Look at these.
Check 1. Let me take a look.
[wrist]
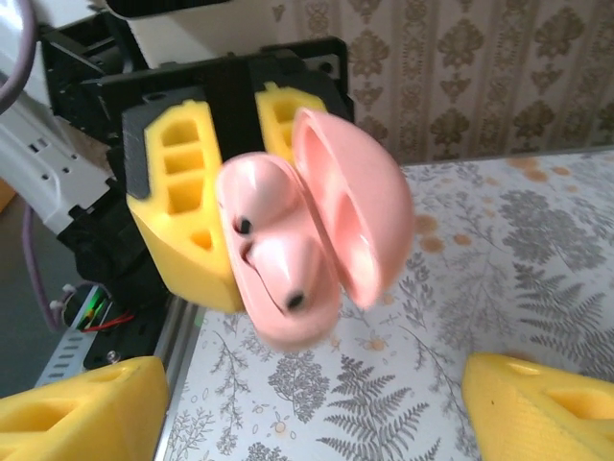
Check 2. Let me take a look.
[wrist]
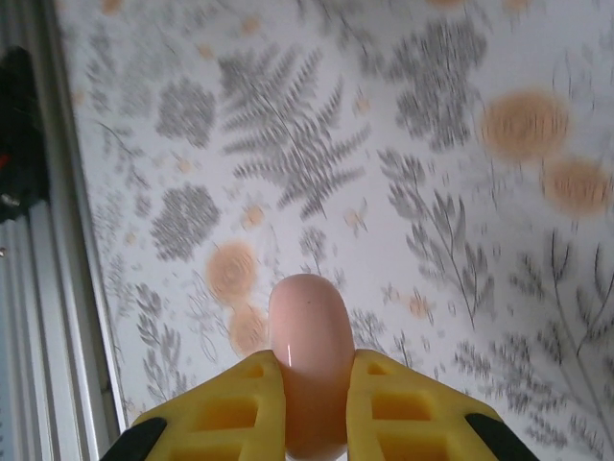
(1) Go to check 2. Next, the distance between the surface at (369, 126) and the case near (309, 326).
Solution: 17.4cm
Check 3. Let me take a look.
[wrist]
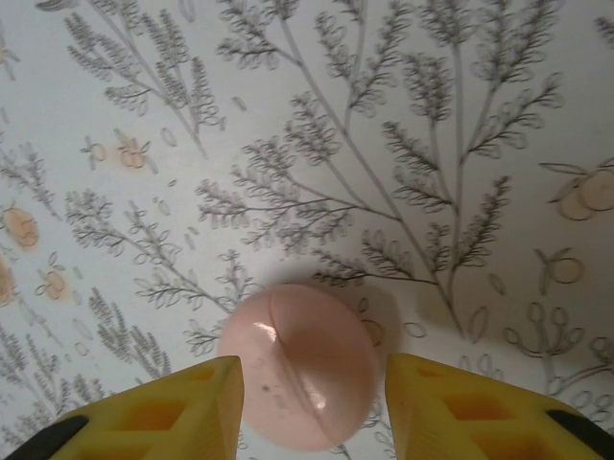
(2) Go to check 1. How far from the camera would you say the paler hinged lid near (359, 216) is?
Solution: The paler hinged lid near (359, 216) sits about 6.8cm away.
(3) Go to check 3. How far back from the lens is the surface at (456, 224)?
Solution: 9.7cm or so.
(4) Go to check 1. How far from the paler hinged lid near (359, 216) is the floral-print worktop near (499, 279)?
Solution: Looks like 41.3cm.
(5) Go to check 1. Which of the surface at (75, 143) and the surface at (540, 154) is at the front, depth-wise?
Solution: the surface at (75, 143)
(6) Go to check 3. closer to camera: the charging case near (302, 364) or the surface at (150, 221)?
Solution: It's the charging case near (302, 364).
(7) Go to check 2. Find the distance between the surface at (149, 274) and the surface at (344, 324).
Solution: approx 22.8cm
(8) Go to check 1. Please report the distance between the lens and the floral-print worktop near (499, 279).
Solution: The camera is 42.2cm from the floral-print worktop near (499, 279).
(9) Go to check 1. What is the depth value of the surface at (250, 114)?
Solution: Around 14.3cm.
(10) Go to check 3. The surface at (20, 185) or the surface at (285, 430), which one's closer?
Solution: Should be the surface at (285, 430).
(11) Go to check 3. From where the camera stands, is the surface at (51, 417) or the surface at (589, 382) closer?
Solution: The surface at (589, 382) is closer.
